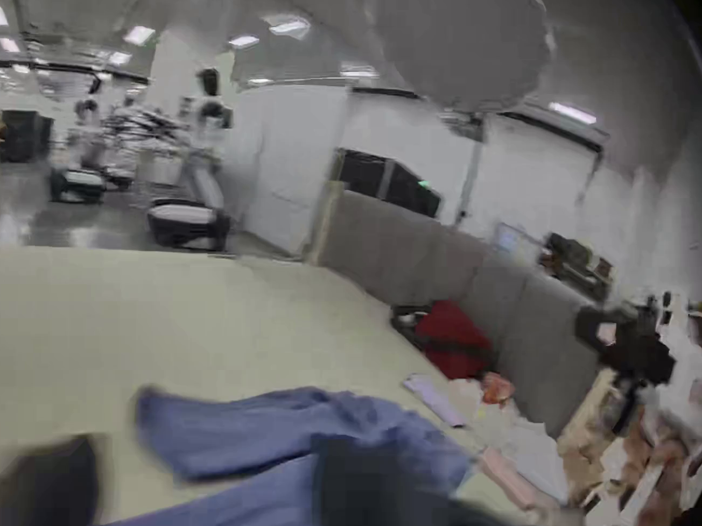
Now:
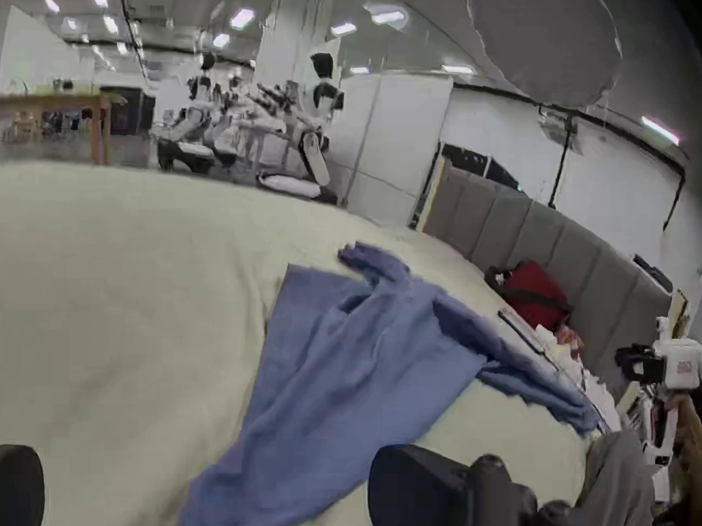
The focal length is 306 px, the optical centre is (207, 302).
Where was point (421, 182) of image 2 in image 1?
[317, 197]
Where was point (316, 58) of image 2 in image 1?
[203, 75]
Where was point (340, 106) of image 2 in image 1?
[228, 125]
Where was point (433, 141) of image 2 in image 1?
[331, 150]
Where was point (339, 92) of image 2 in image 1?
[226, 110]
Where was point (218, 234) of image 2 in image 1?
[18, 377]
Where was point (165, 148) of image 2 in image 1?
[54, 182]
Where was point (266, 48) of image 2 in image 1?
[158, 65]
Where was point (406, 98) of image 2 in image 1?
[302, 110]
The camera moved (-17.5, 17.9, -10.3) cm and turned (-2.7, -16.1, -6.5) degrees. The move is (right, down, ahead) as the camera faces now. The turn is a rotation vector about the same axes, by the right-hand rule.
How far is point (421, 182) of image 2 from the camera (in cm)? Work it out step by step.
Match in image 1: (317, 197)
Lens distortion: too large to triangulate
Depth by eye ≈ 221.9 cm
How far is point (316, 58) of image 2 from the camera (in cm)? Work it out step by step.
Match in image 1: (203, 75)
Lens distortion: too large to triangulate
Depth by eye ≈ 194.8 cm
